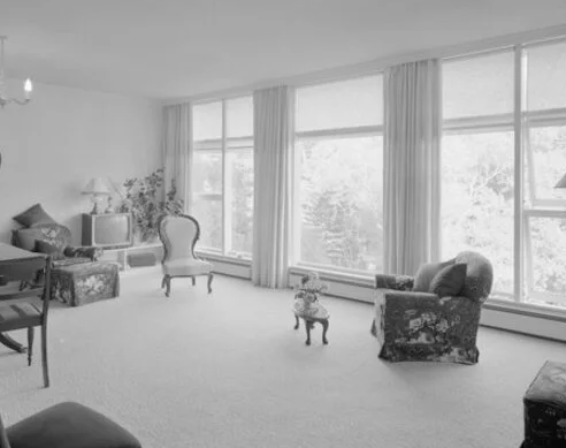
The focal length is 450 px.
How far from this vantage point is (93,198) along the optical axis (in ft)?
23.1

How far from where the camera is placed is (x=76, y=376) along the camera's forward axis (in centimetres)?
330

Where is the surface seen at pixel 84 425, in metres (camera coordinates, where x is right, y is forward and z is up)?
(-0.80, 1.92, -0.81)

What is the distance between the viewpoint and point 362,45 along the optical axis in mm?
4413

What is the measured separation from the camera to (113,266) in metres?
5.51

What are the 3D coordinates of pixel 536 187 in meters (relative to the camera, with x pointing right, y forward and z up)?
(2.39, 4.15, 0.35)

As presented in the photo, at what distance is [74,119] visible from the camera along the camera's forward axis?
6784mm

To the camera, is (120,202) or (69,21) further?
(120,202)

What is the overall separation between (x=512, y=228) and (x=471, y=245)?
44 cm

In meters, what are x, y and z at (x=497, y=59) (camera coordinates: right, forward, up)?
(2.11, 4.26, 1.62)

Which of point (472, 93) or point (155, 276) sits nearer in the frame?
point (472, 93)

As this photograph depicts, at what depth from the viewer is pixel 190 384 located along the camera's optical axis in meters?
3.16

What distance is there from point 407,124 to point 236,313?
2.74m

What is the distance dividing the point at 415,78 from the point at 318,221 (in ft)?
7.19

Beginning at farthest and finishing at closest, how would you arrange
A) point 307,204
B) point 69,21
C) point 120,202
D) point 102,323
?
point 120,202 → point 307,204 → point 102,323 → point 69,21

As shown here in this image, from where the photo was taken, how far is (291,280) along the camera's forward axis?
20.1ft

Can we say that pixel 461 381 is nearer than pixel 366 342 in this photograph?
Yes

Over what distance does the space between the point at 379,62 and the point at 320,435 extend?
13.0 feet

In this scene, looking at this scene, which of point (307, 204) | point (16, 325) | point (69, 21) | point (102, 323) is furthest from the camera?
point (307, 204)

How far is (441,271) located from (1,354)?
11.8ft

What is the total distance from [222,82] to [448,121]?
3.18 metres

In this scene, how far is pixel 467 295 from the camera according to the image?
3.53 meters

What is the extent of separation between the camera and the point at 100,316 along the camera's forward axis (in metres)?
4.78
